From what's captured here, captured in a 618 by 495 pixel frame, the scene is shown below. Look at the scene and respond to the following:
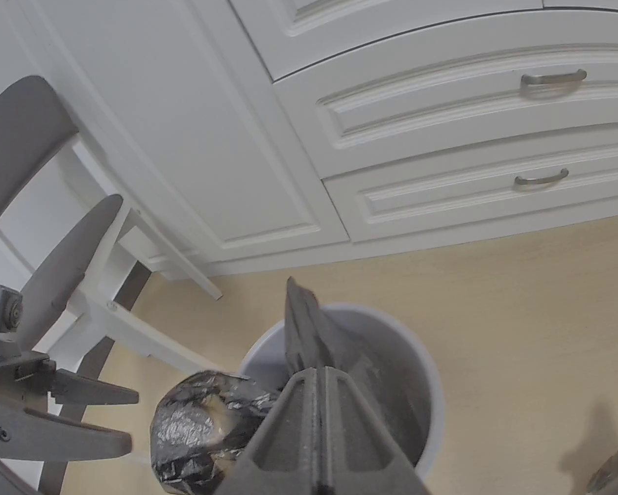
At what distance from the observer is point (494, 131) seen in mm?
305

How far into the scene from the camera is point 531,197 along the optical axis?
0.377 metres

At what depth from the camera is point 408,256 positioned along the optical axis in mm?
571

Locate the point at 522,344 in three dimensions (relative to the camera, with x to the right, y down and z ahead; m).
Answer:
(0.366, 0.170, 0.339)

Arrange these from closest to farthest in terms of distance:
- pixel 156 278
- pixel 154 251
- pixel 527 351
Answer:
pixel 527 351
pixel 154 251
pixel 156 278

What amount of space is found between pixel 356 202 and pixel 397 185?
85mm

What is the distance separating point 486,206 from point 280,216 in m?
0.424

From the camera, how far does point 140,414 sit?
0.573m

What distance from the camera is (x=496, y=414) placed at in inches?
11.65

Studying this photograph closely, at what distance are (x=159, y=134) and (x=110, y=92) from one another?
135mm

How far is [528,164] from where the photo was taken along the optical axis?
336mm

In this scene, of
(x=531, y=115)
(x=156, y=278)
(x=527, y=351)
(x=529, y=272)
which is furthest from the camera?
(x=156, y=278)

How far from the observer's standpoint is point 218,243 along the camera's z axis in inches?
26.60

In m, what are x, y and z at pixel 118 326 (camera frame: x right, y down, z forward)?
(-0.241, 0.100, 0.270)

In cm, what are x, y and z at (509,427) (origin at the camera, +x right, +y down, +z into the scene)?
(30.4, 27.8, 27.2)

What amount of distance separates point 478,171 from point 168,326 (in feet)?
3.169

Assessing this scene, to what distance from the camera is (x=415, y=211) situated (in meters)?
0.471

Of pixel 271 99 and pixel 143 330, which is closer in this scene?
pixel 143 330

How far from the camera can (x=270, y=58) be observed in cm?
30.6

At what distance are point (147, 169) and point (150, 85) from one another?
209mm

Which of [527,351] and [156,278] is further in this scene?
[156,278]

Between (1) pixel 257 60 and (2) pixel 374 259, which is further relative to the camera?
(2) pixel 374 259

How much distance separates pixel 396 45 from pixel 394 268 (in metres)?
0.445
